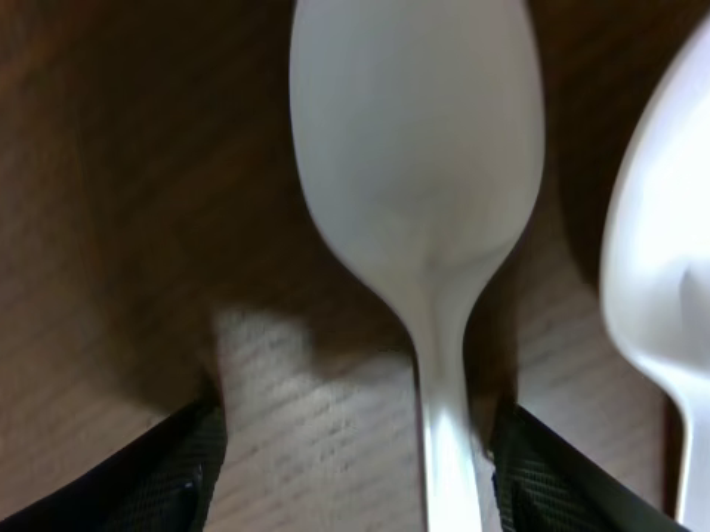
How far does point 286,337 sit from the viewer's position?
3.46 inches

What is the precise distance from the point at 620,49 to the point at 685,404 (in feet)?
0.215

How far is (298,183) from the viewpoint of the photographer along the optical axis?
0.254 ft

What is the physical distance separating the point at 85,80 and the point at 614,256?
8.6cm

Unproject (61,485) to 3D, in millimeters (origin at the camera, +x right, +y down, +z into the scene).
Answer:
(-63, 47, 103)

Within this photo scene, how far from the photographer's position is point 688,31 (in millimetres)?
68

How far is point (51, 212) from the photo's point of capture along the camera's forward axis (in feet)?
0.263

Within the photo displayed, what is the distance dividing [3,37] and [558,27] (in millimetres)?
81

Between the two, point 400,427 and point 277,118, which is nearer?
point 277,118

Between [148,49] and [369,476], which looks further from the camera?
[369,476]

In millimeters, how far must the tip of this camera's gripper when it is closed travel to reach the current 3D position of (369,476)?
11

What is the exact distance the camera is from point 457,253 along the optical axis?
79 millimetres

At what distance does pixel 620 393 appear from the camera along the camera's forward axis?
3.57 inches

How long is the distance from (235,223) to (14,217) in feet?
0.124

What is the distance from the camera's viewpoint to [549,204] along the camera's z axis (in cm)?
7.8

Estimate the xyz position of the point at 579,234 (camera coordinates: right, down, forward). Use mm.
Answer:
(37, -5, 80)

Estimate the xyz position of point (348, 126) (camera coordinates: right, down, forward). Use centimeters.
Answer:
(-0.1, -2.1, 7.1)

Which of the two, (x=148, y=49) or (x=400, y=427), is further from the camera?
(x=400, y=427)

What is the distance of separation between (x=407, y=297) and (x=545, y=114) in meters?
0.036

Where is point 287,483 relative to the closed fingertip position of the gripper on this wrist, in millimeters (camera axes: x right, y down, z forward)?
(-14, 11, 6)

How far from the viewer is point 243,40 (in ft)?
0.229

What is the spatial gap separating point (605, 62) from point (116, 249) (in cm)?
8.3

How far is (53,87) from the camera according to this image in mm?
73

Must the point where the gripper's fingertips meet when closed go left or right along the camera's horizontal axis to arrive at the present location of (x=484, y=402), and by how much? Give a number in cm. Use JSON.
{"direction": "right", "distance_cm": 2.5}
